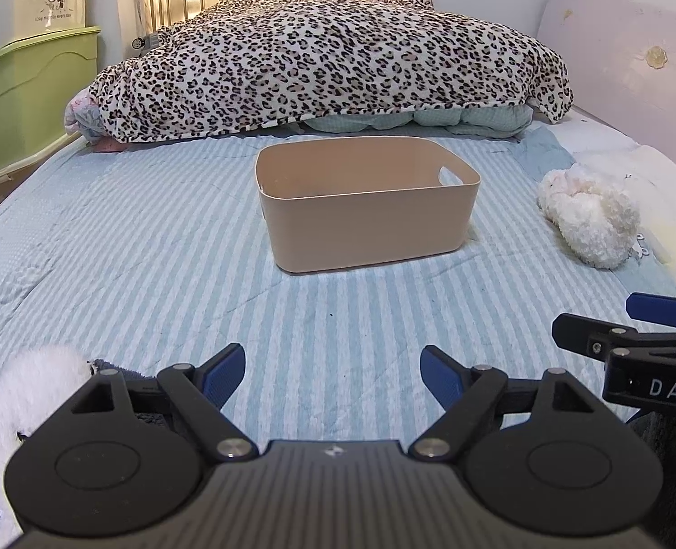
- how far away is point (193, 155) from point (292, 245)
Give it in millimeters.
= 531
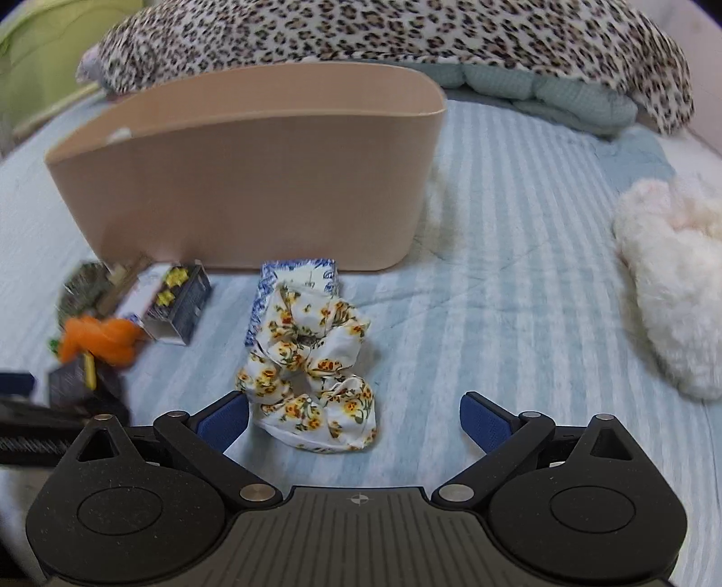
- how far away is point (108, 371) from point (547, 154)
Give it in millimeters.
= 546
